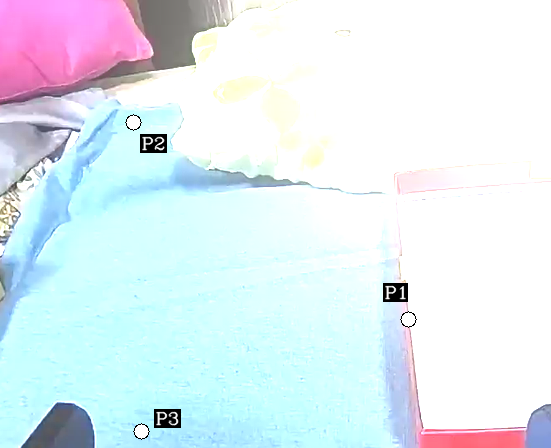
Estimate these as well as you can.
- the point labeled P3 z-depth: 11.1 inches.
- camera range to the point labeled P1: 11.4 inches.
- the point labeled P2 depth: 25.2 inches.
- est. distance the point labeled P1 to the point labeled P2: 18.8 inches.
